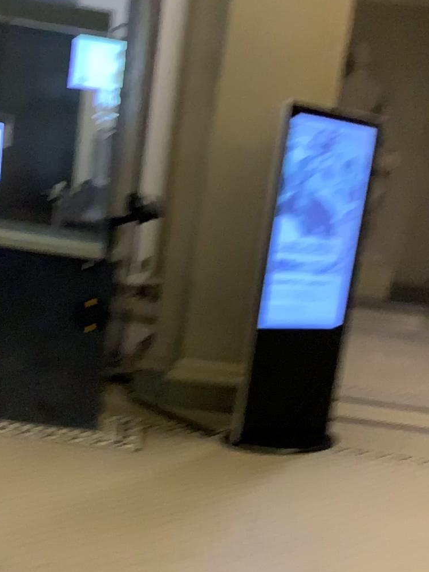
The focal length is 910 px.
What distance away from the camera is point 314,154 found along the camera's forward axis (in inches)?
185

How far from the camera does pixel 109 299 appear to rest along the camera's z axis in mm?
4644

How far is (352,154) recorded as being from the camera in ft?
15.9

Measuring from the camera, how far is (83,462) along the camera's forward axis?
161 inches

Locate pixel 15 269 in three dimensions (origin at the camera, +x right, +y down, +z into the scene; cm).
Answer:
(-101, -8, 461)

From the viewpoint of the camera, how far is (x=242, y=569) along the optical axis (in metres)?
3.21

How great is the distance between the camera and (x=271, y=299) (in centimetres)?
483

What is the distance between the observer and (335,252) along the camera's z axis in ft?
16.1

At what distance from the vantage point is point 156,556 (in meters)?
3.22

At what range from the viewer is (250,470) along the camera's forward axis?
169 inches

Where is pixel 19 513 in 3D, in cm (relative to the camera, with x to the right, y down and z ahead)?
(-75, 87, 342)
